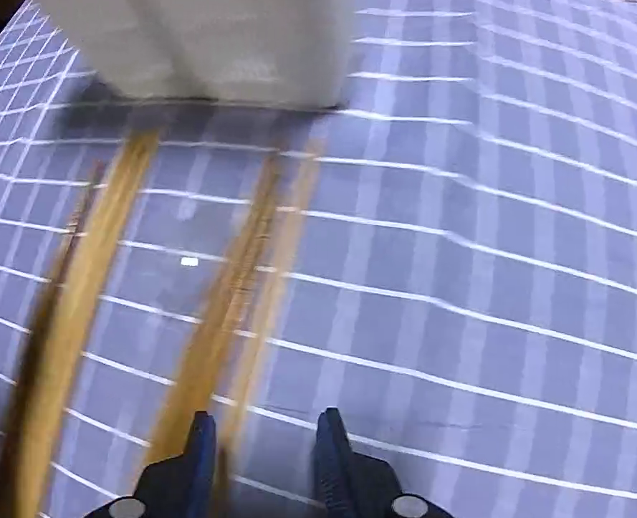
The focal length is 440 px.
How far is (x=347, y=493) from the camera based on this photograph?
8.3 centimetres

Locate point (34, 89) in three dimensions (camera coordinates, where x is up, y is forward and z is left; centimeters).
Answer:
(13.3, 25.6, 19.9)

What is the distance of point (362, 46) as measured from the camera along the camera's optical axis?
0.216m

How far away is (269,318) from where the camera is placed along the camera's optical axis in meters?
0.171

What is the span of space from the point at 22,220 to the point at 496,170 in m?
0.248

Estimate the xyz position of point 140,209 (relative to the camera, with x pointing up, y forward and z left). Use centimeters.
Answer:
(2.5, 19.9, 8.4)

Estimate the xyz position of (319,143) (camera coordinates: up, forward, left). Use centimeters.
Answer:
(5.3, 19.7, -0.1)

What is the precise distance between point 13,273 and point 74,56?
167mm

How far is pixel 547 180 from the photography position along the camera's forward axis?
0.582ft

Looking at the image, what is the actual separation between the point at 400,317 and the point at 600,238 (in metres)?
0.099

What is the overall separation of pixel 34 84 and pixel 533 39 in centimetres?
32.9

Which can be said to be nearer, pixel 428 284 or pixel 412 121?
pixel 428 284

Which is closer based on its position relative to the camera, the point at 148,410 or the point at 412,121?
the point at 148,410

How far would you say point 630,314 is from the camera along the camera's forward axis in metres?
0.152

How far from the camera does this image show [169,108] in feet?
0.720

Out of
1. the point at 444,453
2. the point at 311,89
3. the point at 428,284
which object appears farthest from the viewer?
the point at 311,89

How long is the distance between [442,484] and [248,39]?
186 millimetres

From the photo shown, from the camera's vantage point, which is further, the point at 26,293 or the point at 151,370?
the point at 26,293

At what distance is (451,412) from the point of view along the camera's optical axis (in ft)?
0.493

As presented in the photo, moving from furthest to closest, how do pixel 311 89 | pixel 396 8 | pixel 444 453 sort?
pixel 396 8
pixel 311 89
pixel 444 453

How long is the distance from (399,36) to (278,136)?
91 millimetres

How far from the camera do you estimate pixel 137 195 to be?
0.662 ft

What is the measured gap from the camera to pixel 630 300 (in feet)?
0.507
